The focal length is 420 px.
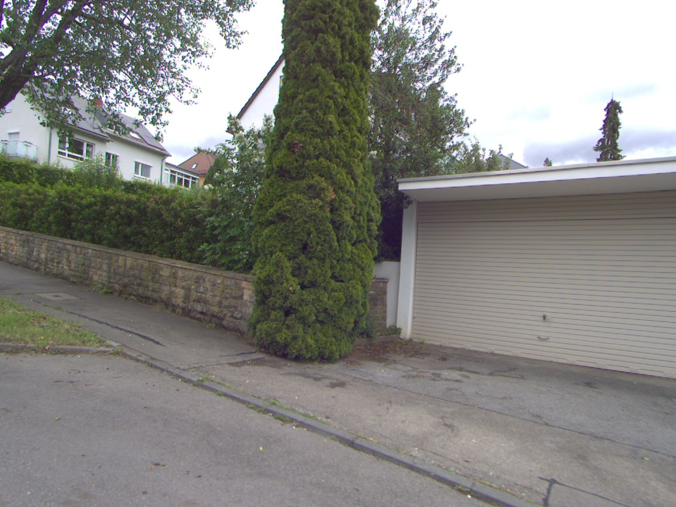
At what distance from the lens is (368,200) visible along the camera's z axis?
6728mm

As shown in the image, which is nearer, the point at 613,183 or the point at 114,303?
the point at 613,183

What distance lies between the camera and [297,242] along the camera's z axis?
234 inches

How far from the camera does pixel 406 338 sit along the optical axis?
29.9 ft

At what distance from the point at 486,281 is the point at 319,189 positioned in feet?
14.1

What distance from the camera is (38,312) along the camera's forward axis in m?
6.63

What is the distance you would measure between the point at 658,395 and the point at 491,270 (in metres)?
3.42

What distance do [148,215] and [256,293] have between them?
3.91 m

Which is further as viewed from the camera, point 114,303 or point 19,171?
point 19,171

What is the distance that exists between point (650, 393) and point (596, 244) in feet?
8.62

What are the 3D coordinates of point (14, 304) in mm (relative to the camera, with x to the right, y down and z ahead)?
(-5293, 814, 7074)

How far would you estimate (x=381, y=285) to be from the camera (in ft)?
30.9

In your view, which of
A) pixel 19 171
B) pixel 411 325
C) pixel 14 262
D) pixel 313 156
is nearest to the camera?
pixel 313 156

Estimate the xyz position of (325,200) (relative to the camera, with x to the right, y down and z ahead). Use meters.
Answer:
(-0.17, -0.73, 5.97)

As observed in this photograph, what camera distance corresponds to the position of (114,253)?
921 cm

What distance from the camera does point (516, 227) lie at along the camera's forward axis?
8094 mm

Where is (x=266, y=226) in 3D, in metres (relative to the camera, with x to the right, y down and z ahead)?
(-1.03, -0.38, 6.19)

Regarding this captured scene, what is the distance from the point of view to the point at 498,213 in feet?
27.0

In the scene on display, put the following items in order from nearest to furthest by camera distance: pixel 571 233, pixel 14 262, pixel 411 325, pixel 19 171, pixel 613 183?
1. pixel 613 183
2. pixel 571 233
3. pixel 411 325
4. pixel 14 262
5. pixel 19 171

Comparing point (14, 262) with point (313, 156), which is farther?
point (14, 262)

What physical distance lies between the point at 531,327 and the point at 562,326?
546 mm

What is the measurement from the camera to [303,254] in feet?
19.9

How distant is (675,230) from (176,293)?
8772 mm
